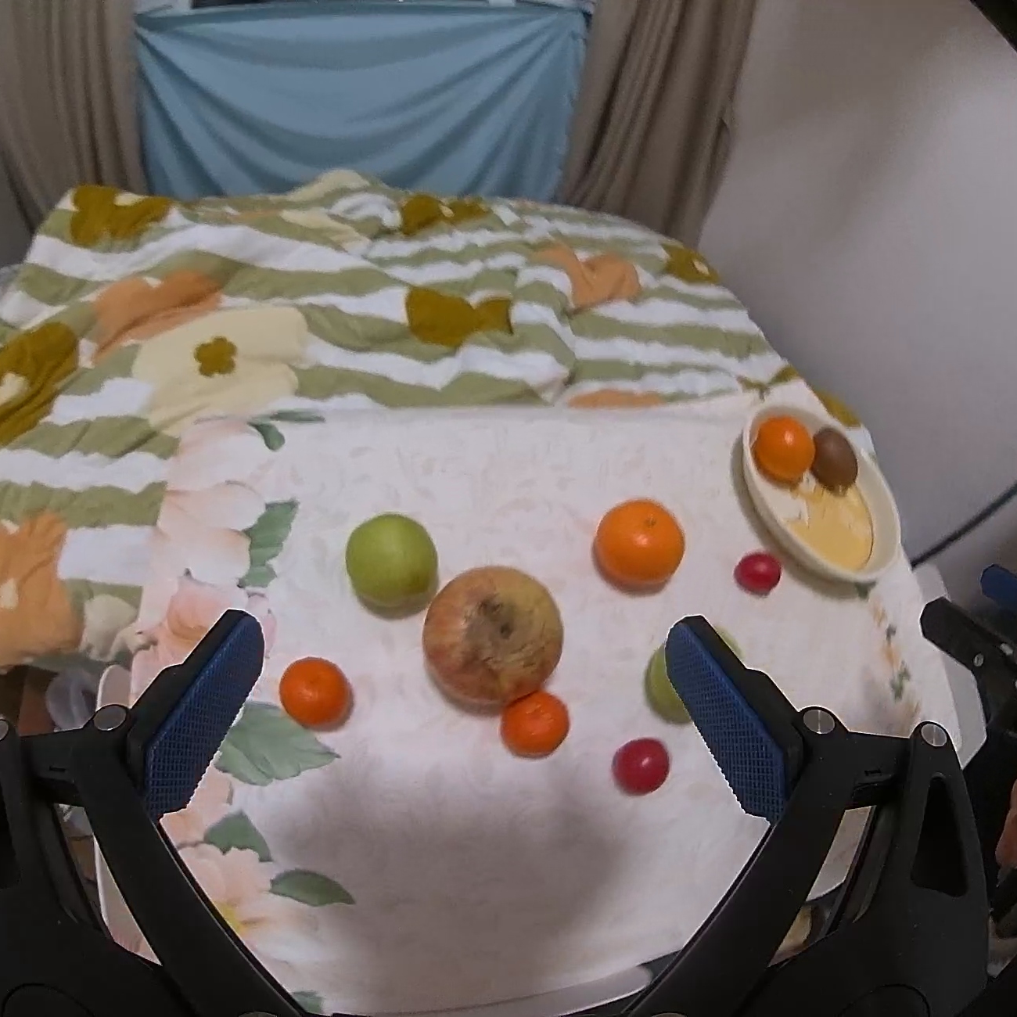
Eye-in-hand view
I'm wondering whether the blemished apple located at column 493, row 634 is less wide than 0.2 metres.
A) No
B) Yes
B) Yes
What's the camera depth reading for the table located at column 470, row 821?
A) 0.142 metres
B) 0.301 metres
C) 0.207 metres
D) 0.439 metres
C) 0.207 metres
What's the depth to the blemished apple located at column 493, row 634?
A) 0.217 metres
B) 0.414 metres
A) 0.217 metres
